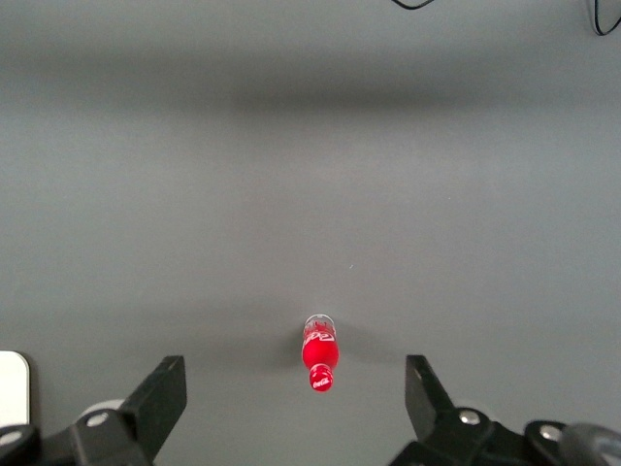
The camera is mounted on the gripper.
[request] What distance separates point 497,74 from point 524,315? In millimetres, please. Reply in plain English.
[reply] Just about 390mm.
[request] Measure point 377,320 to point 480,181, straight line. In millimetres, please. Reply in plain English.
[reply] It comes to 281mm.
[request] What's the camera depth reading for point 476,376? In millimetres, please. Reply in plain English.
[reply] The depth is 653mm.
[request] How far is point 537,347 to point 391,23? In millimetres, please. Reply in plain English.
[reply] approx 574mm
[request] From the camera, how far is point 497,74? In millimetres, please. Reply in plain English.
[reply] Its depth is about 603mm.
